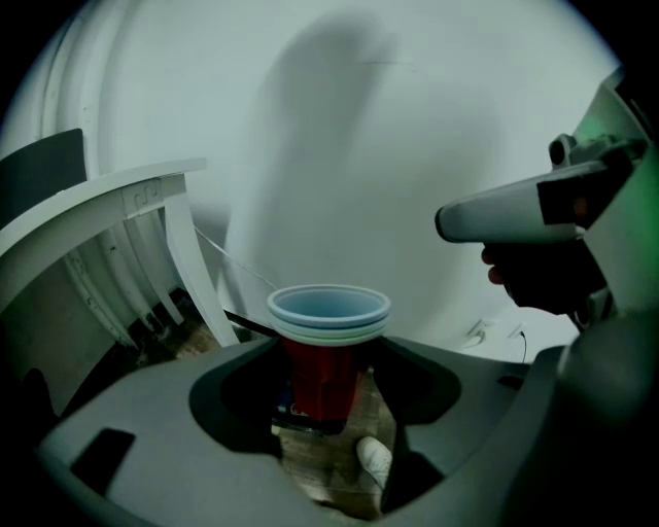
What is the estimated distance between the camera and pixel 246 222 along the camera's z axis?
16.29 inches

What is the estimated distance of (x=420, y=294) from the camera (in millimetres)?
407

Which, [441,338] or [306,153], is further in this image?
[441,338]

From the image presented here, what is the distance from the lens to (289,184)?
0.33 metres

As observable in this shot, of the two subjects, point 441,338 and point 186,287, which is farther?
point 441,338

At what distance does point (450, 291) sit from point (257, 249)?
590mm

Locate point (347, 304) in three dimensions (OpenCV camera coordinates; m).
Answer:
(0.012, 0.027, 0.101)

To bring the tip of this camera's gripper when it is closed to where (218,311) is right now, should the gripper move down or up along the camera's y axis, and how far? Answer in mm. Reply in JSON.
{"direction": "down", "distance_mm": 84}

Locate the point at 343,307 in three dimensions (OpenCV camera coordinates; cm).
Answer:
(0.9, 3.0, 10.1)

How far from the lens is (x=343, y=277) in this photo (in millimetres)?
436

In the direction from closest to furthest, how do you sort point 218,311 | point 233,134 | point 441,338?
point 233,134 → point 218,311 → point 441,338

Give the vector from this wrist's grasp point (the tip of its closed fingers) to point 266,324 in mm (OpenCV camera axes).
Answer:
(-308, 238, 563)

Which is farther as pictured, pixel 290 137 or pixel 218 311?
pixel 218 311

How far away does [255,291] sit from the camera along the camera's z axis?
569 millimetres

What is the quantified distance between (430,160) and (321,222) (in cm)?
27.5

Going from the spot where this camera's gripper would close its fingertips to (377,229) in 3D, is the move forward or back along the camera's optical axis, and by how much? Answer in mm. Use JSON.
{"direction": "forward", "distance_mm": 236}

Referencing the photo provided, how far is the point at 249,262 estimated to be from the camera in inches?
19.43

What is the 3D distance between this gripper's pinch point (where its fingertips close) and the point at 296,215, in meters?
0.33

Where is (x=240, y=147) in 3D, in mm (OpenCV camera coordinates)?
(-223, -290, 303)

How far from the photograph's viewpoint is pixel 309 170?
0.31 meters

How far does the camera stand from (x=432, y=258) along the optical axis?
34.6 centimetres

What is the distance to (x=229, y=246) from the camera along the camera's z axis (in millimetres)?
479

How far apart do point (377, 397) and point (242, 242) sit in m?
0.75

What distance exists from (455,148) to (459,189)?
0.280 ft

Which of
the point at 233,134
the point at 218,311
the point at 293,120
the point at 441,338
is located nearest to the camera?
the point at 293,120

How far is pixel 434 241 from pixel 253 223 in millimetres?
475

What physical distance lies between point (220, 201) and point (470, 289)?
2.575 feet
